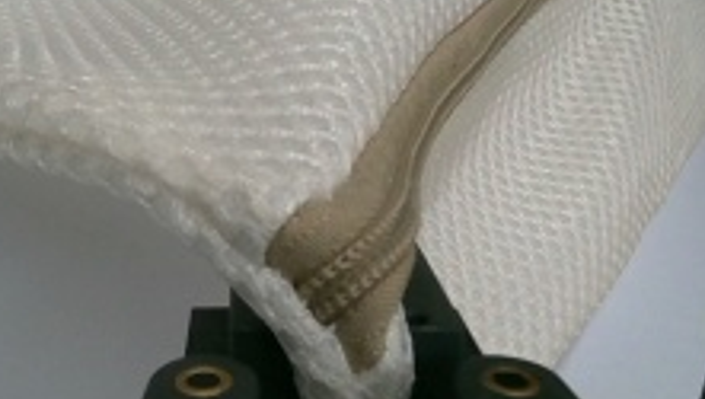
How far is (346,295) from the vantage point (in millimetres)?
76

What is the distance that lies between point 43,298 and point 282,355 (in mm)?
83

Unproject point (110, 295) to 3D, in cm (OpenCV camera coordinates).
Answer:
(-5.3, 2.1, 14.5)

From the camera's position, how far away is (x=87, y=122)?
0.261 ft

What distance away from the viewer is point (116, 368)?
5.36 inches

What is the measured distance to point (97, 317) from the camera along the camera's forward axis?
141mm

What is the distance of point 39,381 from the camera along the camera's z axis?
0.129 m

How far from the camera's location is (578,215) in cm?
18.1

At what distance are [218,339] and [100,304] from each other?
6.8 centimetres

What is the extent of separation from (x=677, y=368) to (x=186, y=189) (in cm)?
15.7

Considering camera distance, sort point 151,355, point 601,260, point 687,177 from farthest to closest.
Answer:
point 687,177
point 601,260
point 151,355

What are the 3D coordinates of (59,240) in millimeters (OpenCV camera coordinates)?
(-66, 9, 148)

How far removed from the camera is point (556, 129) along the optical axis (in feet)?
0.622

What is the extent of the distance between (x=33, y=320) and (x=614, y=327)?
144 millimetres

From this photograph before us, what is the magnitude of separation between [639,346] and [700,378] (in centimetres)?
1.7

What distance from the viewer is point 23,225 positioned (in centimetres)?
14.7

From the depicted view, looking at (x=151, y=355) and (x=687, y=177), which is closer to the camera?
(x=151, y=355)

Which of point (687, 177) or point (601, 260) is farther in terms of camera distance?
point (687, 177)

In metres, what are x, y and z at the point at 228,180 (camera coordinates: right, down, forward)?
(-0.014, -0.002, 0.077)

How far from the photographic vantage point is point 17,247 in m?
0.144

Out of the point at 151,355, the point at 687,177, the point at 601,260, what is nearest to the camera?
the point at 151,355
